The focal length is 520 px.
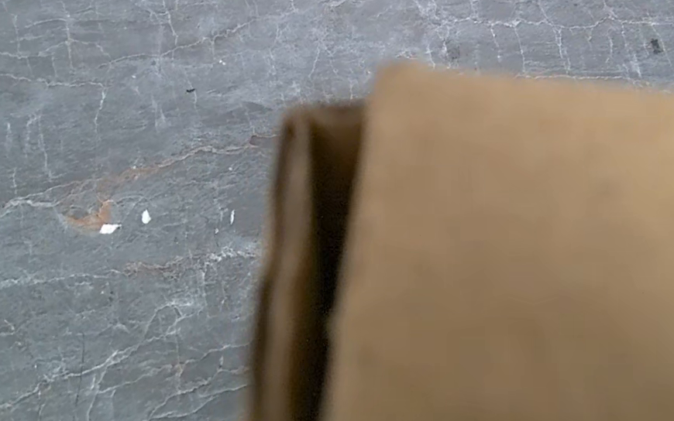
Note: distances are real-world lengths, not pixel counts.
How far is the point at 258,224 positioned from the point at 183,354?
2.12 inches

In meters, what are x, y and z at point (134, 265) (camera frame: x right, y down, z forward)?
(-0.076, 0.020, 0.193)

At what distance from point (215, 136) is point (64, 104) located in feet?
0.223

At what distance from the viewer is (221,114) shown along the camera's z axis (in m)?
0.228

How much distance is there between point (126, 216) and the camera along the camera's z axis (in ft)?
0.667

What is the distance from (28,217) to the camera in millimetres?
202

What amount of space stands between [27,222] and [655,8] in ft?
0.988

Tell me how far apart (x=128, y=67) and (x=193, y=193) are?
70mm

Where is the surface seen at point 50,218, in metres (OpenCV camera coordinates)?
(-0.111, 0.004, 0.202)

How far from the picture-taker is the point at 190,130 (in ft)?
0.734

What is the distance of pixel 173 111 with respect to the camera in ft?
0.749

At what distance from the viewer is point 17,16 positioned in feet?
0.823

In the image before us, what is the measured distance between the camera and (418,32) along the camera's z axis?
0.833ft

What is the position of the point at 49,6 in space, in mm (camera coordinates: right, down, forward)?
(-136, -89, 255)

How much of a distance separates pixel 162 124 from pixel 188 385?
10.6cm

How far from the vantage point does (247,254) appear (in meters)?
0.197

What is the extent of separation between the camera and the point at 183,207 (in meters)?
0.206
